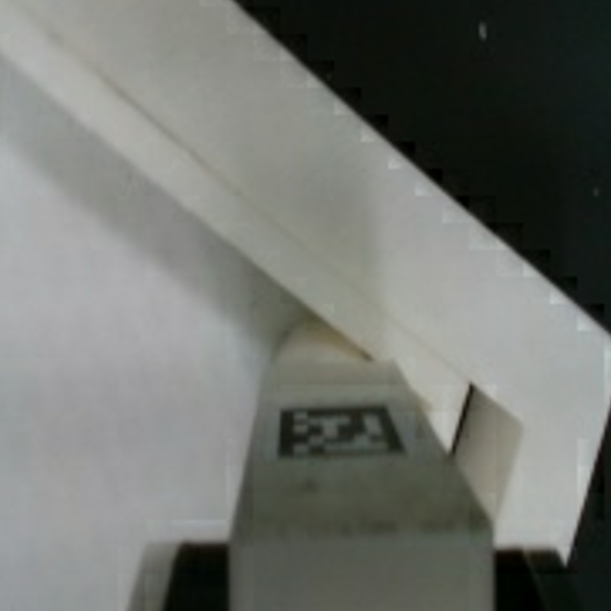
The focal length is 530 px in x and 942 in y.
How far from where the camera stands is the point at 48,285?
0.475 feet

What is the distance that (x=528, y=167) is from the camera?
5.98 inches

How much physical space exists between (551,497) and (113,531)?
0.117 metres

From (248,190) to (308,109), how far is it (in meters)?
0.017

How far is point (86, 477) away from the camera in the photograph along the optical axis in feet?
0.496

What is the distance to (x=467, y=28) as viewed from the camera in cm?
14.7

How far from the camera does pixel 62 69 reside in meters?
0.114

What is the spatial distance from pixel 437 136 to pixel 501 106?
0.062 ft

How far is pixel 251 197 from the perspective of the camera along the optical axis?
0.118 metres

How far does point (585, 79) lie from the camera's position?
0.151 m

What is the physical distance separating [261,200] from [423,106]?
0.055 metres

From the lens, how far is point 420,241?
12.1 centimetres

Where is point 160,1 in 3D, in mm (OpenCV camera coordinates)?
(-30, -36, 111)

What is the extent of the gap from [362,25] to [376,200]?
3.9 cm

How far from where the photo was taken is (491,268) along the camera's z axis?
12.3cm

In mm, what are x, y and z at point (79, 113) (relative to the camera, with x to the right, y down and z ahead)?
(-48, -23, 115)

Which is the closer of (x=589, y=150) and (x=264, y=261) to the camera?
(x=264, y=261)

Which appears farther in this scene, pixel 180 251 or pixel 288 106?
pixel 180 251

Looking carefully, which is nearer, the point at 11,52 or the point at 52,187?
the point at 11,52

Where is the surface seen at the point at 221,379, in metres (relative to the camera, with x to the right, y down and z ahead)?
(-0.024, 0.012, 0.151)

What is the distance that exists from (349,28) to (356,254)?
1.70 inches
